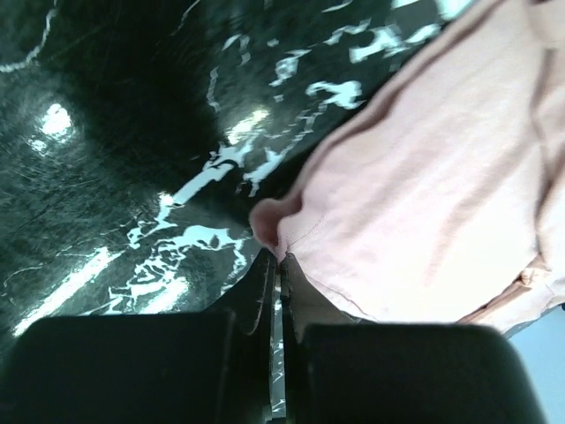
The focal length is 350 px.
[request] How far from the camera would you say the spot at pixel [32, 26] is?
[reply] 0.076 m.
[request] Could you estimate how far the spot at pixel [348, 198] is from the camera?
[reply] 0.160 m.
[request] Can you tell how far the spot at pixel [307, 230] is from the camera?
[reply] 0.163 m.
[request] At what distance from the camera does the spot at pixel [22, 240] appear?
[reply] 0.111 m.
[request] Checking: how far is the spot at pixel [290, 70] from my camera right now?
[reply] 0.108 m.
[request] Say the depth of the spot at pixel [186, 49].
[reply] 0.092 m.
